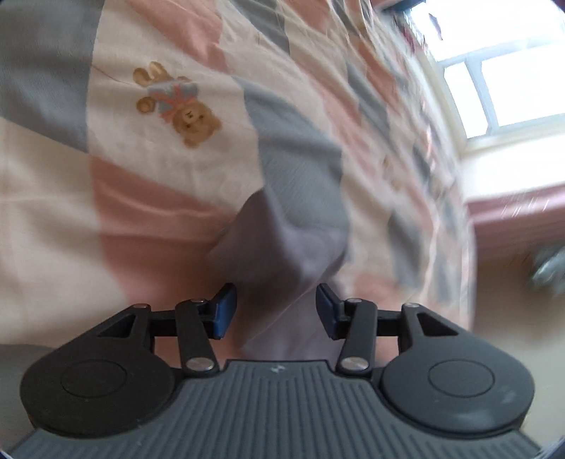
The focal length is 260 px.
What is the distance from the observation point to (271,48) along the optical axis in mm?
243

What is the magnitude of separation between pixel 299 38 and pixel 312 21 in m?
0.074

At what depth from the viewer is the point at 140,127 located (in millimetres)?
136

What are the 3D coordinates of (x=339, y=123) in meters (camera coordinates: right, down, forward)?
(0.071, -0.120, 0.288)

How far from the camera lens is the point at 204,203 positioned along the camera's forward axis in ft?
0.520

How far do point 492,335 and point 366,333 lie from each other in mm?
2193

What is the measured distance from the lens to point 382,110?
41.0cm

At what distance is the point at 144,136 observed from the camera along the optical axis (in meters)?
0.138

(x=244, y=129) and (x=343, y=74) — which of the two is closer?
(x=244, y=129)

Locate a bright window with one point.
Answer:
(505, 71)

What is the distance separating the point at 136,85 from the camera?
0.135 m

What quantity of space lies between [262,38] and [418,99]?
628mm

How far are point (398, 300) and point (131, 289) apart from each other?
1.176 ft

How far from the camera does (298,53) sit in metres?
0.276

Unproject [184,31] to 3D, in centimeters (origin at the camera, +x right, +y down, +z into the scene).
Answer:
(-7.5, -15.6, 15.9)

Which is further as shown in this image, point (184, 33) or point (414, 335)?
point (184, 33)

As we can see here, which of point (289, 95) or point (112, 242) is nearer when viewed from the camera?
point (112, 242)

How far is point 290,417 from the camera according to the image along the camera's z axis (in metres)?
0.044
